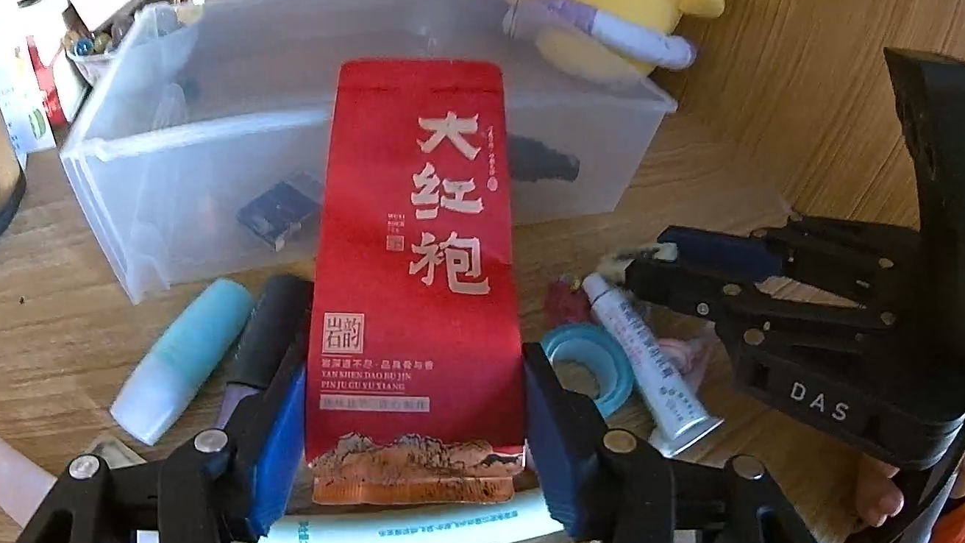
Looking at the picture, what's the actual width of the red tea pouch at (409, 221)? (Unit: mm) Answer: about 52 mm
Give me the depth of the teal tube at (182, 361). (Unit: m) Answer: about 0.138 m
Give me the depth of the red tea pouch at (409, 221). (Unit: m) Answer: about 0.123 m
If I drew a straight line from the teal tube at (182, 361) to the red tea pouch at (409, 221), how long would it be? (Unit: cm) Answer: about 9.3 cm
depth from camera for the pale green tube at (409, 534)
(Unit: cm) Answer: about 10.7 cm
